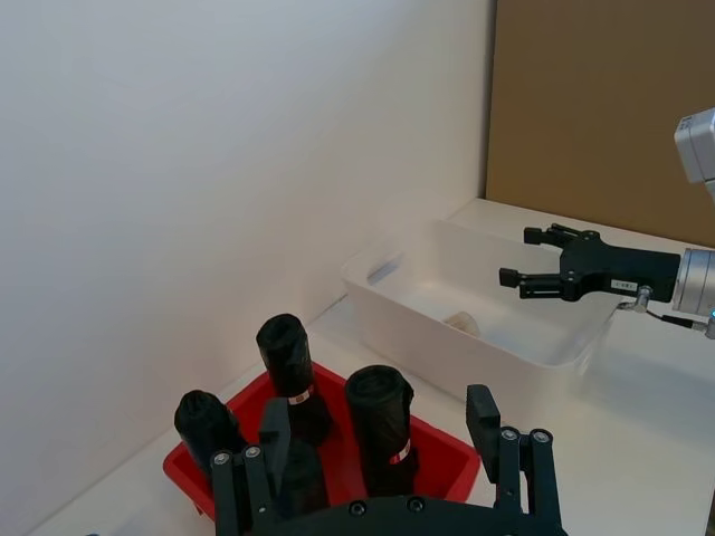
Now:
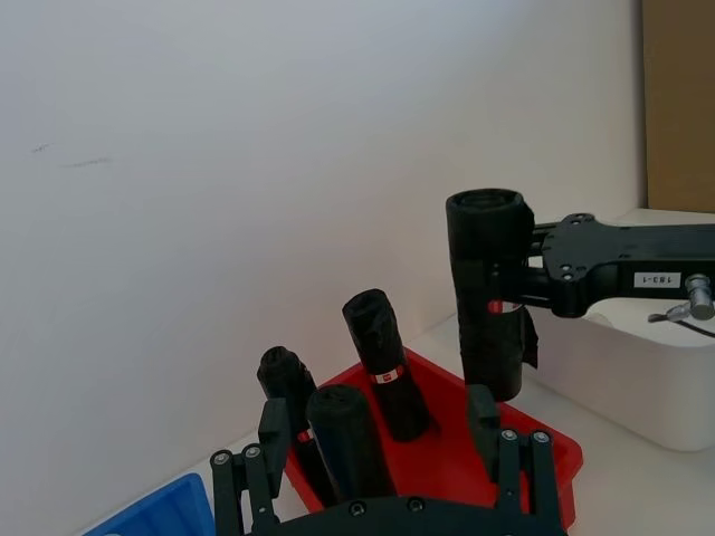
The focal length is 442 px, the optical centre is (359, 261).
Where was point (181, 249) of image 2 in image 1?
[45, 270]
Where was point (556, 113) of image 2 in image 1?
[427, 113]
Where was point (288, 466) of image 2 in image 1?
[208, 506]
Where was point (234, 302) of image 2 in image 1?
[112, 322]
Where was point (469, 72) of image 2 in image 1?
[360, 70]
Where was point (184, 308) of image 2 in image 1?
[51, 338]
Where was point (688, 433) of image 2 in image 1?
[537, 422]
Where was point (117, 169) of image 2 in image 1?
out of view
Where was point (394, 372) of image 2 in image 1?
[307, 392]
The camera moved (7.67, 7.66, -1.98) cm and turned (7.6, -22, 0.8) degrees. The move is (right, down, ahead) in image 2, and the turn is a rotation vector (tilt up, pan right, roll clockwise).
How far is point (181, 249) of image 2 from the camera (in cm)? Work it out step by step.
Match in image 1: (45, 270)
Lens distortion: small
Corrected for the turn = (45, 270) rotated by (-7.6, 22, -0.8) degrees = (252, 326)
Parallax in y = 326 − 249 = 77 px
Pixels from centre = 326 − 261 = 65 px
Depth = (focal length × move down − pixels from centre × move ahead) / parallax = (442 × 7.66 − 65 × (-1.98)) / 77 = (3385.72 − (-128.7)) / 77 = 3514.42 / 77 = 45.6 cm
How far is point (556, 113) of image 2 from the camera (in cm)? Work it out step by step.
Match in image 1: (427, 113)
Lens distortion: small
Corrected for the turn = (427, 113) rotated by (-7.6, 22, -0.8) degrees = (613, 158)
Parallax in x = 613 − 556 = 57 px
Pixels from centre = 613 − 359 = 254 px
Depth = (focal length × move right − pixels from centre × move ahead) / parallax = (442 × 7.67 − 254 × (-1.98)) / 57 = (3390.14 − (-502.92)) / 57 = 3893.06 / 57 = 68.3 cm
